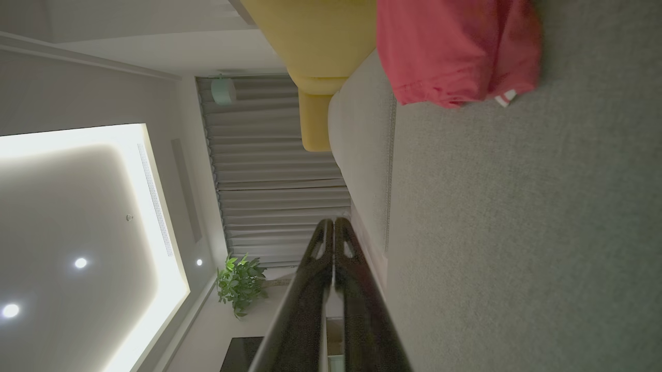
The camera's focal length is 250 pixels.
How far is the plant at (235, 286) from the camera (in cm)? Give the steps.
Physical span ≈ 58.2 cm
Edges: (218, 290), (262, 282)
Apparent span = √((262 - 218)² + (290 - 282)²) = 45 px
Distance from the camera = focal length × physical span / apparent span = 250 × 58.2 / 45 = 323.3 cm
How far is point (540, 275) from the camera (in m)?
0.129
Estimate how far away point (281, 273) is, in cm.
415.7
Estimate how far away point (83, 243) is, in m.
1.965
